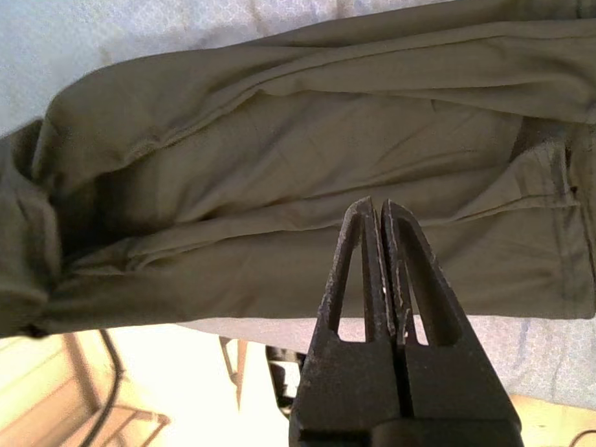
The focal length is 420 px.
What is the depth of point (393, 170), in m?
0.303
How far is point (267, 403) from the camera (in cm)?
92.0
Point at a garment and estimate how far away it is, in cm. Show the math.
Pixel: (144, 213)
Edge pixels: (268, 37), (301, 316)
Size in the image = sqrt((301 - 268)^2 + (316 - 37)^2) = 281 px
True size: about 23.1 cm
Distance = focal length * true size / size in the image = 420 * 23.1 / 281 = 34.5 cm
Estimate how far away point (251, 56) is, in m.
0.294
